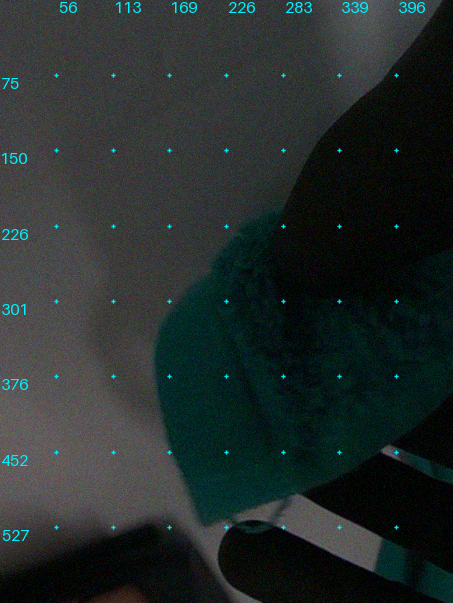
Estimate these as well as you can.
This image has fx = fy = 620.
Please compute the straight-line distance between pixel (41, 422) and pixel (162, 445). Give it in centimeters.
4.1 cm
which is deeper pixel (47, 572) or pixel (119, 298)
Pixel (47, 572)
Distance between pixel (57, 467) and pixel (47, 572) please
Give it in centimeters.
4.3 cm
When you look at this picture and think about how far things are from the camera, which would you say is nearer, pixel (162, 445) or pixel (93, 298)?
Pixel (93, 298)
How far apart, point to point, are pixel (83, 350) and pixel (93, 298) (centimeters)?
1.6 cm
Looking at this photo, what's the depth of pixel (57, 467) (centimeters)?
18.3 cm
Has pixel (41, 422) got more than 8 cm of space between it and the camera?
Yes
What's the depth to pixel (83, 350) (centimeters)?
16.6 cm
